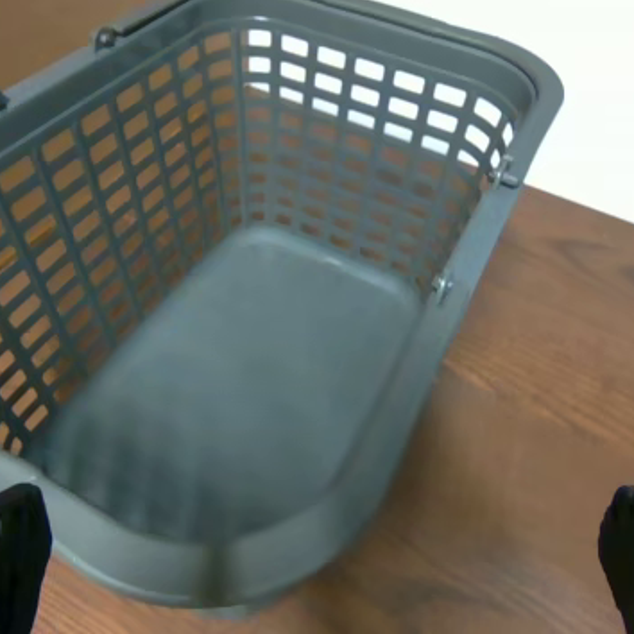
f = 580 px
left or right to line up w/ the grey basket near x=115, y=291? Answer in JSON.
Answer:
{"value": "left"}
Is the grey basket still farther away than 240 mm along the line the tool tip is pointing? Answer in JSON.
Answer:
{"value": true}
